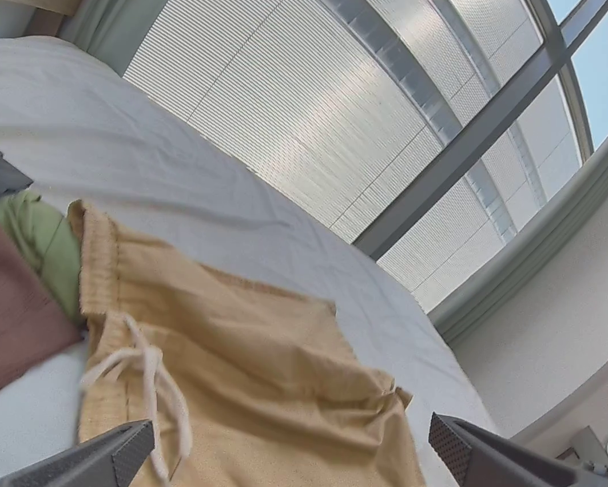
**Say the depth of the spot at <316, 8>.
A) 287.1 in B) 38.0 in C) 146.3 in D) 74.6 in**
B) 38.0 in

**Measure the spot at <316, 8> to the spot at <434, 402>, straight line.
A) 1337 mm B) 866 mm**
A) 1337 mm

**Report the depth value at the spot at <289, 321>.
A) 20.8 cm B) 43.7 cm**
B) 43.7 cm

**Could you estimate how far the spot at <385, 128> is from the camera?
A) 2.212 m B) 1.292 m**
B) 1.292 m

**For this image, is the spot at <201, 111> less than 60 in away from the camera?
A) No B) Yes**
B) Yes

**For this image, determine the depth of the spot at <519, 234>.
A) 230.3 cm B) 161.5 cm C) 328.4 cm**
B) 161.5 cm

